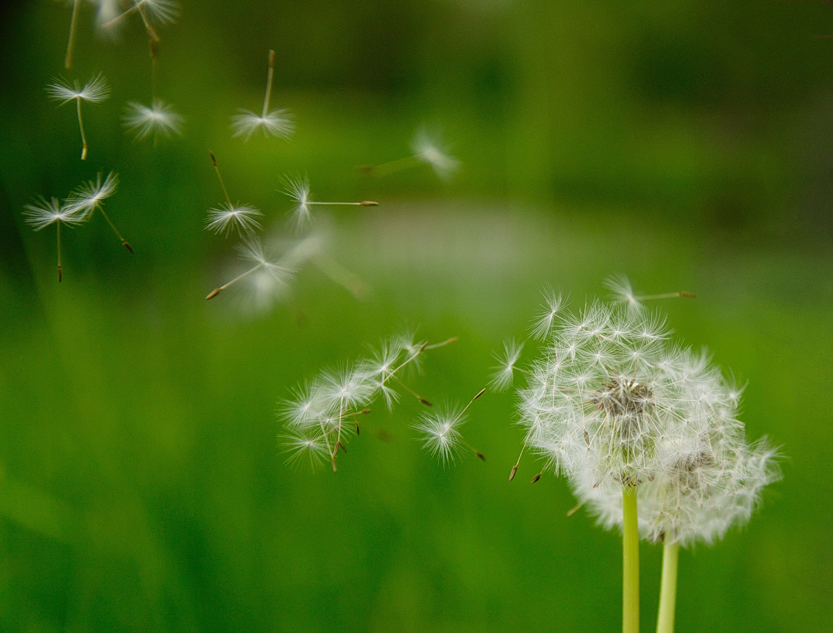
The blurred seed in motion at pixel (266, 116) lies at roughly 0.138 m from the camera.
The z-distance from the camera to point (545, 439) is 0.133 m.
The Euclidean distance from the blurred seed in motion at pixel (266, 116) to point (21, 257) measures 0.096 m.
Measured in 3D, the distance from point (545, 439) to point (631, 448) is 0.017 m.
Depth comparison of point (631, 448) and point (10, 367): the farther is point (10, 367).
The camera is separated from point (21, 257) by 0.196 m.
